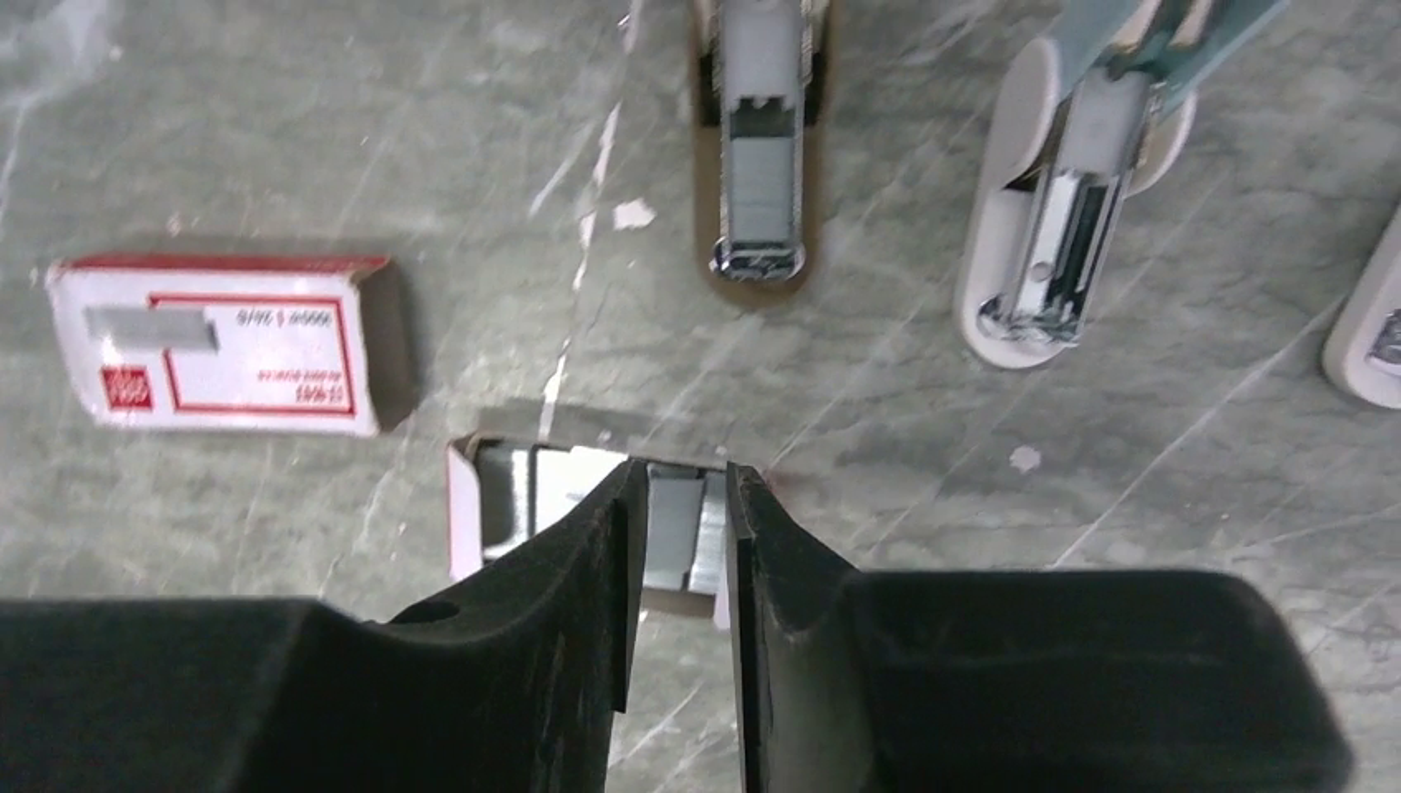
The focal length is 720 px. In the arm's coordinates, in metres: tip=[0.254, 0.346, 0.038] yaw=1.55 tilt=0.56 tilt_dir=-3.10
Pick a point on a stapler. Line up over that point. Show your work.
Stapler: pixel (1096, 98)
Spot straight below the gripper: (695, 432)
Offset right in the picture ≈ 0.076 m
Offset up in the picture ≈ 0.076 m
Picture right, in the arm's axes = (cos(yaw), sin(yaw)) = (cos(1.55), sin(1.55)) = (0.021, 1.000)
Picture up, in the arm's axes = (-sin(yaw), cos(yaw)) = (-1.000, 0.021)
Move = offset right × picture right + offset up × picture up = 0.076 × (0.021, 1.000) + 0.076 × (-1.000, 0.021) = (-0.074, 0.078) m
New position = tip + move = (0.254, 0.346) + (-0.074, 0.078) = (0.180, 0.424) m
Length of the move = √((-0.074)² + 0.078²) = 0.108 m
Already lined up (within 0.02 m)? 0.108 ≥ 0.02, so no
